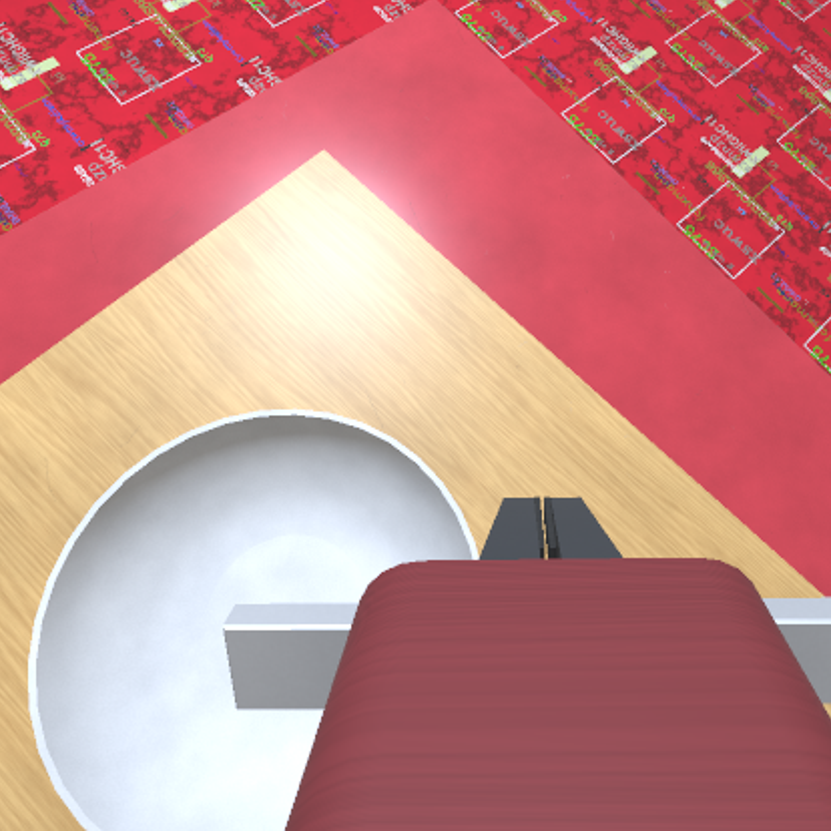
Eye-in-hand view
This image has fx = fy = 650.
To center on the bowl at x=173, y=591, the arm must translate left.
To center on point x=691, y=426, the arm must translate right.
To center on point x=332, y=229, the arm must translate left.
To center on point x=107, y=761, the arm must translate left.
